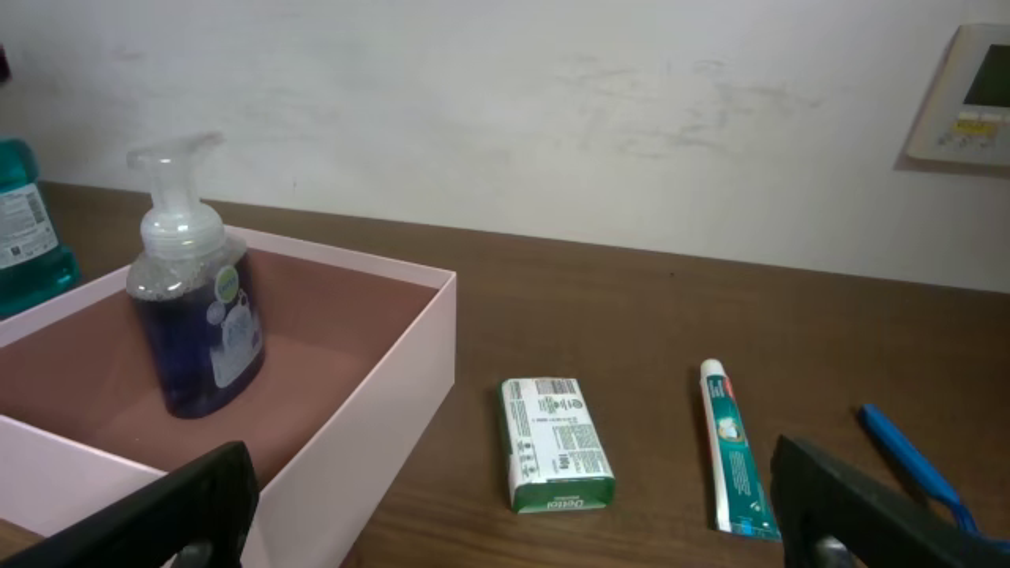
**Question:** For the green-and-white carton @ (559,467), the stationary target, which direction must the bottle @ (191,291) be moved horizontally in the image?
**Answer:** right

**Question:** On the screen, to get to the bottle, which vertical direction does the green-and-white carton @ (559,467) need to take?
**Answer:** up

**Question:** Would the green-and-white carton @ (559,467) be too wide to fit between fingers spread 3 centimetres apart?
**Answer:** yes

